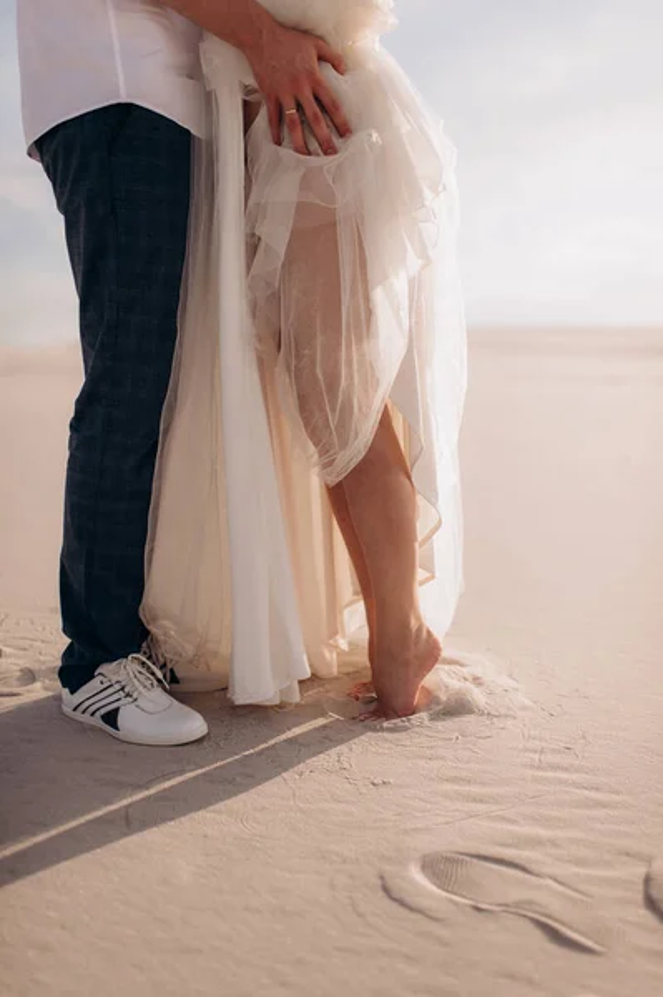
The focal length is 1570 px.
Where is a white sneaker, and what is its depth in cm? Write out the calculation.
Location: (133, 705)
Edges: (62, 690), (206, 728)
Apparent size = sqrt((206 - 62)**2 + (728 - 690)**2) = 149 px
True size ~ 24.0 cm
Distance from the camera = focal length * true size / apparent size = 1570 * 24.0 / 149 = 252.9 cm
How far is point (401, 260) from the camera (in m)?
2.449
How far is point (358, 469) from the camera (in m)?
2.556
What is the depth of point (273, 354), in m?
2.553
